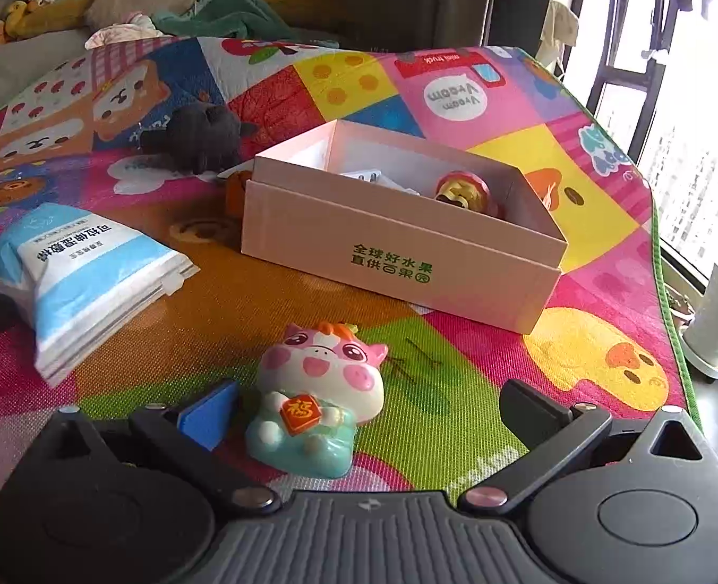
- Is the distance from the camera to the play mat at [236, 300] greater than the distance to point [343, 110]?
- no
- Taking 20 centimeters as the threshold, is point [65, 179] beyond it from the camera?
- yes
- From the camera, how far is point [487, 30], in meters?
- 0.661 meters
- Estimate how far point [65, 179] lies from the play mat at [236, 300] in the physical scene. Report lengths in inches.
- 11.1 inches
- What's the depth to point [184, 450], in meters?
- 0.070 meters
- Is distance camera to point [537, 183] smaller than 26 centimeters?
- no
